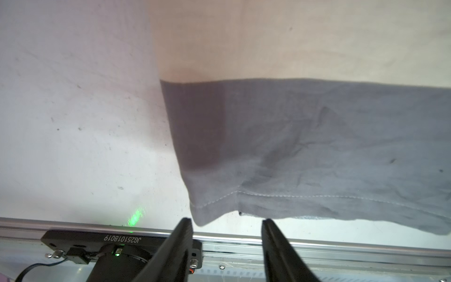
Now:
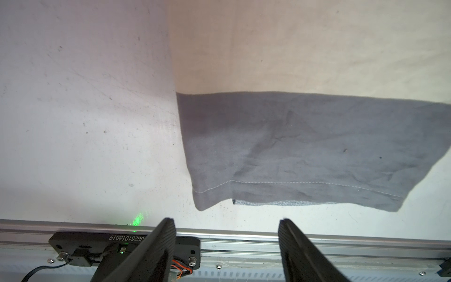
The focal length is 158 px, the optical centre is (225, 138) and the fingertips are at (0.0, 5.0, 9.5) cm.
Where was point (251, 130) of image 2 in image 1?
[267, 133]
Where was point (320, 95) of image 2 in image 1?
[374, 85]
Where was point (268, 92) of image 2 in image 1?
[297, 79]
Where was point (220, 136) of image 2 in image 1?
[224, 139]
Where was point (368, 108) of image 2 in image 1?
[443, 104]
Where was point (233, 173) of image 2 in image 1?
[240, 183]
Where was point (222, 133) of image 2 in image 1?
[227, 136]
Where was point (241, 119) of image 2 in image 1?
[254, 118]
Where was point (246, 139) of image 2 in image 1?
[259, 144]
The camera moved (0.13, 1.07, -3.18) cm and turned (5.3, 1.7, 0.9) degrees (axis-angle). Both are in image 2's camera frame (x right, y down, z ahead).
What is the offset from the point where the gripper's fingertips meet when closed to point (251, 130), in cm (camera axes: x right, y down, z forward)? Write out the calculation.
In image 1: (267, 133)
Lens distortion: small
With the camera's turn undone = (267, 133) rotated by (-5.3, -1.7, -0.9) degrees = (262, 147)
Parallax in y = 147 − 130 = 17 px
Pixels from centre = 147 − 138 = 9 px
Depth = (focal length × move down − pixels from centre × move ahead) / parallax = (158 × 1.07 − 9 × (-3.18)) / 17 = (169.06 − (-28.62)) / 17 = 197.68 / 17 = 11.6 cm
Right of the camera = (x − centre x) × depth / focal length = (251 − 225) × 11.6 / 158 = 1.9 cm
Down from the camera = (y − centre y) × depth / focal length = (130 − 138) × 11.6 / 158 = -0.6 cm
From the fingertips = (right, down, depth) − fingertips = (1.9, -0.6, 11.6) − (0.0, 5.0, 9.5) = (1.9, -5.6, 2.1) cm
Between the fingers? no
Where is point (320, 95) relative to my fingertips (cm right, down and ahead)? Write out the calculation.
In image 1: (374, 85)
Lens distortion: small
With the camera's turn undone = (374, 85) rotated by (-5.3, -1.7, -0.9) degrees = (361, 100)
Parallax in x = 361 − 320 = 41 px
Pixels from centre = 361 − 225 = 136 px
Depth = (focal length × move right − pixels from centre × move ahead) / parallax = (158 × 0.13 − 136 × (-3.18)) / 41 = (20.54 − (-432.48)) / 41 = 453.02 / 41 = 11.0 cm
Right of the camera ≈ 6.6 cm
Down from the camera ≈ -2.8 cm
From the fingertips = (right, down, depth) − fingertips = (6.6, -2.8, 11.0) − (0.0, 5.0, 9.5) = (6.6, -7.8, 1.5) cm
Between the fingers? no
